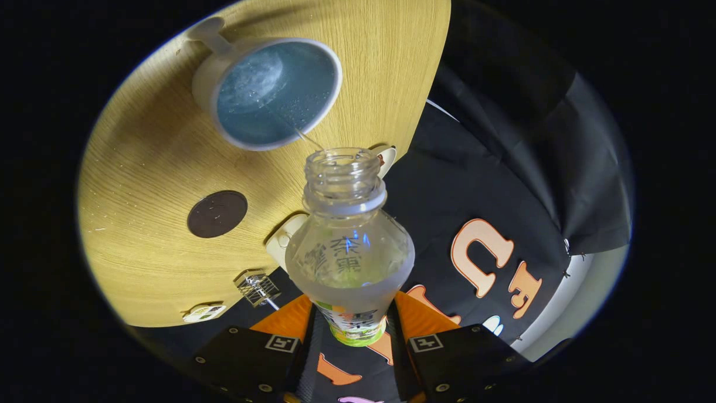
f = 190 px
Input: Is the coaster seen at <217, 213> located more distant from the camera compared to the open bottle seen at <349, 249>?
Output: Yes.
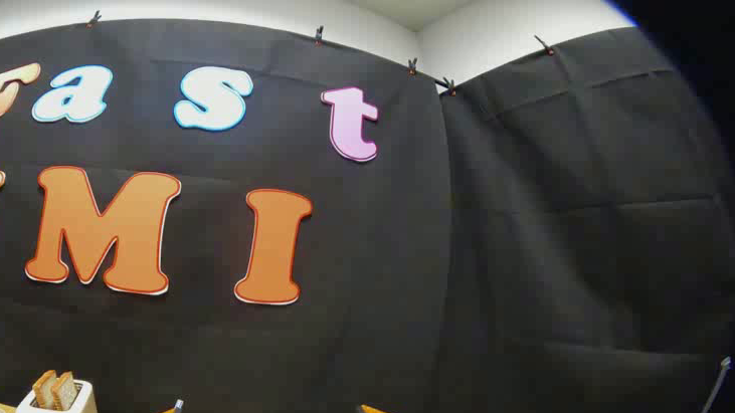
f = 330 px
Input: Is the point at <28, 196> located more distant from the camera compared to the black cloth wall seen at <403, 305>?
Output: No.
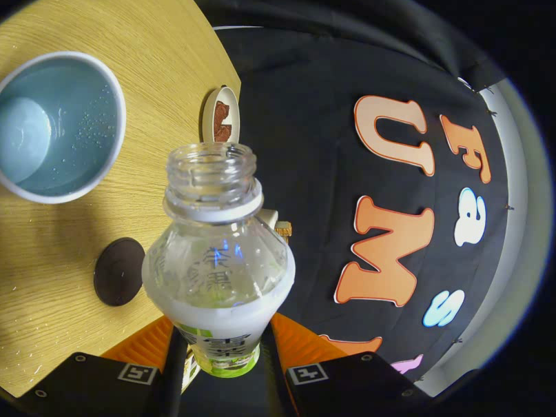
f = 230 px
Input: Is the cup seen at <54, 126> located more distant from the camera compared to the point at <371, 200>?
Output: No.
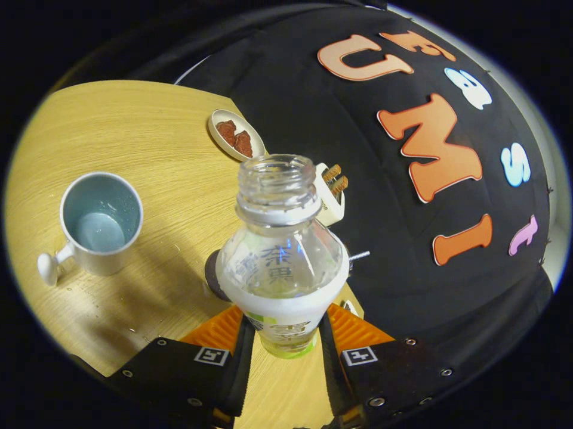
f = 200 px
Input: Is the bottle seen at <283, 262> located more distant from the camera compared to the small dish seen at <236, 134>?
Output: No.
